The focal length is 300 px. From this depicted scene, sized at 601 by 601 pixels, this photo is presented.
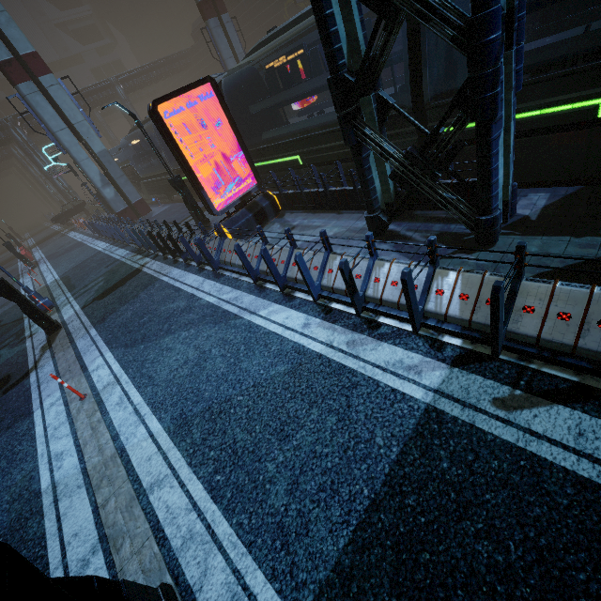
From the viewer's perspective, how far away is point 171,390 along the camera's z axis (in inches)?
255

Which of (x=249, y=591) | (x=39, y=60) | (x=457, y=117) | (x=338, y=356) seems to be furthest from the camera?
(x=39, y=60)

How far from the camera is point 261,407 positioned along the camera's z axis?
205 inches

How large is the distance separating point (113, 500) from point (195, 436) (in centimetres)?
155

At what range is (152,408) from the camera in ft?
20.5

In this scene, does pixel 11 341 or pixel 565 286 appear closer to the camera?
pixel 565 286

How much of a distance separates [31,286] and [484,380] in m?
25.4

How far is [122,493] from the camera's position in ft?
16.2

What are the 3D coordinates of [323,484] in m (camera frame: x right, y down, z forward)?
(0.30, 2.39, 3.90)

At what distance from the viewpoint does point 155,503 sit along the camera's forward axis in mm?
4633

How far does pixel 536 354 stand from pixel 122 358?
9.13 metres

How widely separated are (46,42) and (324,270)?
94530 mm

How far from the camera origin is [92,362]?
872 centimetres

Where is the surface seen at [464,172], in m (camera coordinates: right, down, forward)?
(4.37, -3.42, 8.02)

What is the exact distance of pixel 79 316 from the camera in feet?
39.2

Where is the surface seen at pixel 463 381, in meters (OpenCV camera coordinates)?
(2.28, 1.14, 4.21)

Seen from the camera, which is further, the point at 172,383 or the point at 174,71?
the point at 174,71

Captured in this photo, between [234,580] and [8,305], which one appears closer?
[234,580]

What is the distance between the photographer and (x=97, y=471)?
5496 mm

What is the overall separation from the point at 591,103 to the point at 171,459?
995cm

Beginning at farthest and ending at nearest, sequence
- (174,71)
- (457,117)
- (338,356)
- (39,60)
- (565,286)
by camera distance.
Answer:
(174,71) → (39,60) → (457,117) → (338,356) → (565,286)

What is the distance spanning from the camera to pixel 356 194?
9.21 m

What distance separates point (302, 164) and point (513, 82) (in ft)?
25.2
